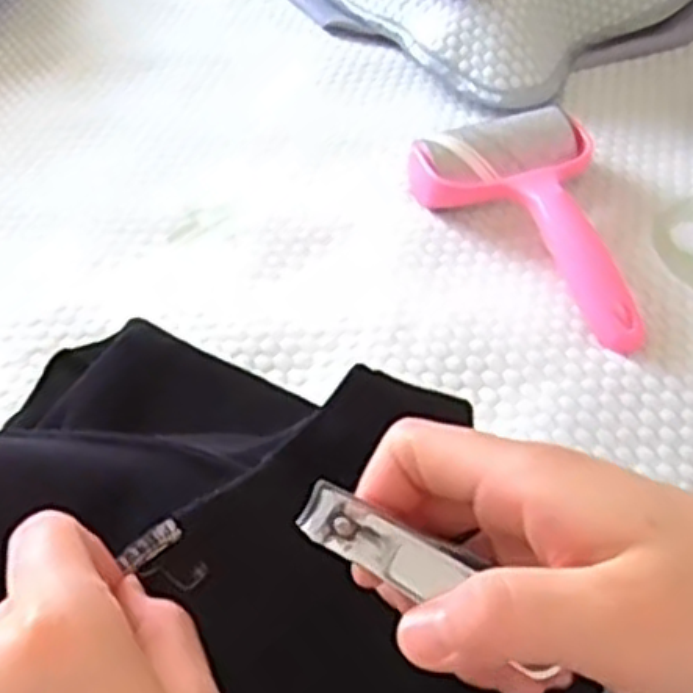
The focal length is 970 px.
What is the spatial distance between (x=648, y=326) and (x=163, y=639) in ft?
1.212

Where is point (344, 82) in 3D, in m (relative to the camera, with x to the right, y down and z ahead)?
(-0.001, -0.216, 0.774)

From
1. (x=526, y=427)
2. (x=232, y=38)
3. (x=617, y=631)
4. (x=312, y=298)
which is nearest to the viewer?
(x=617, y=631)

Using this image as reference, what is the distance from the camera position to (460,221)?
2.075 feet

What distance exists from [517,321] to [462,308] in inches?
1.27

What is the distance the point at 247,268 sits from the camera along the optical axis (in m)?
0.605

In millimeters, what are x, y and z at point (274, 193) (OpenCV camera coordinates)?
(-50, -106, 665)

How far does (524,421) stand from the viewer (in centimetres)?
51.3

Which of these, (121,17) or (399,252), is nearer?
(399,252)

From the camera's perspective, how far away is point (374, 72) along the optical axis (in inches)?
30.69

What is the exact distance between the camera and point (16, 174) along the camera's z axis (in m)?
0.686

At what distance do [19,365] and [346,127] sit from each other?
1.020 feet

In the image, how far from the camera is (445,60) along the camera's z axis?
72.3cm

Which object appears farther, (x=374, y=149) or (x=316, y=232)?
(x=374, y=149)

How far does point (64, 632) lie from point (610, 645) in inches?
5.23

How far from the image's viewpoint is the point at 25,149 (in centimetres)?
70.8

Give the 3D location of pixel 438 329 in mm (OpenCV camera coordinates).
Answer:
(53, -11, 561)

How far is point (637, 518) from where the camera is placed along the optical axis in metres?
0.251

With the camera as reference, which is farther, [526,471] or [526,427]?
[526,427]

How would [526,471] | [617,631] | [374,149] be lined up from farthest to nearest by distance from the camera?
[374,149], [526,471], [617,631]

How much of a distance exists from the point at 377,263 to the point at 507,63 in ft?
0.695

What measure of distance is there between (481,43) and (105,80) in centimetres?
30.7

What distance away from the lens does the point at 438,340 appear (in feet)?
1.819
